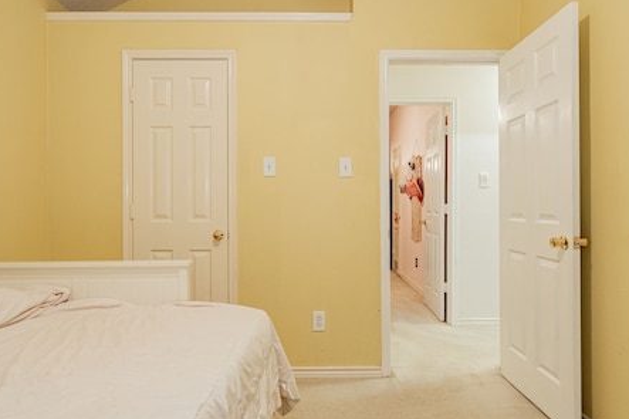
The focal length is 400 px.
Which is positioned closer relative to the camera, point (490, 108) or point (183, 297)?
point (183, 297)

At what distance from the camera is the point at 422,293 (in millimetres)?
4835

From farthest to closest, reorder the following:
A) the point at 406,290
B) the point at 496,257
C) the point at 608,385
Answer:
the point at 406,290 > the point at 496,257 > the point at 608,385

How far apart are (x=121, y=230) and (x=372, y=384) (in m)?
1.88

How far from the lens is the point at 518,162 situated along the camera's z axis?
224 cm

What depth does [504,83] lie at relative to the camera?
242 cm

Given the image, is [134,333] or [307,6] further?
[307,6]

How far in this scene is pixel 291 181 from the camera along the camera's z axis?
2.63m

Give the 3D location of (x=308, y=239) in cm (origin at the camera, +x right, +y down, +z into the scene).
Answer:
(-3, 19, 263)

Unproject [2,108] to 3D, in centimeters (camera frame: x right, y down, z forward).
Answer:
(-175, -57, 234)

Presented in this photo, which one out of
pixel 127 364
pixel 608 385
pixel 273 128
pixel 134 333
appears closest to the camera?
pixel 127 364

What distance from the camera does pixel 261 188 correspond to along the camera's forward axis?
8.67 ft

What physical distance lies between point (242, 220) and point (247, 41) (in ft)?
3.82

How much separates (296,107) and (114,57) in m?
1.22

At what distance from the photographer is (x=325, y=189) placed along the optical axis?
2.62 meters

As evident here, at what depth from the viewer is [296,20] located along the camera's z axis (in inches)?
102

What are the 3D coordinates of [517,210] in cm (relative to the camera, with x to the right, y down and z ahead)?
(117, 1, 226)

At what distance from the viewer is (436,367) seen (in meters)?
2.71

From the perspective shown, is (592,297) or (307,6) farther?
(307,6)

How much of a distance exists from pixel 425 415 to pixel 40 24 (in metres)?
3.27

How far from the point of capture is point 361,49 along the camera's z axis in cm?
258

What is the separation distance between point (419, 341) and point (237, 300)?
5.11 feet

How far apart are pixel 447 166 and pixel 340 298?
185cm
